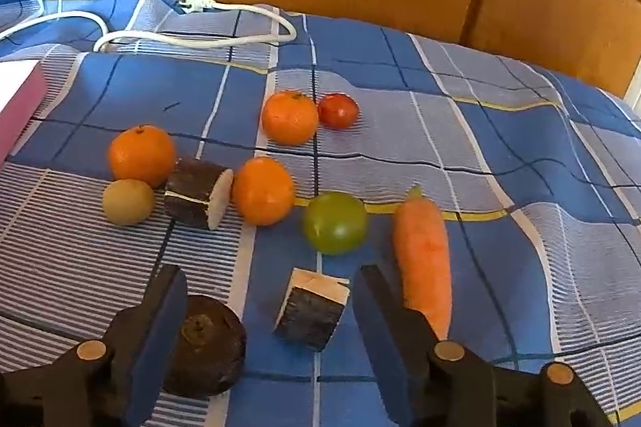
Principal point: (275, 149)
<question>Hey, could you tell me where the carrot sits relative to the gripper camera? Give me x, y, z in cm, with the axes defined as x forward, y left, z up.</question>
<answer>(18.8, -7.5, -3.2)</answer>
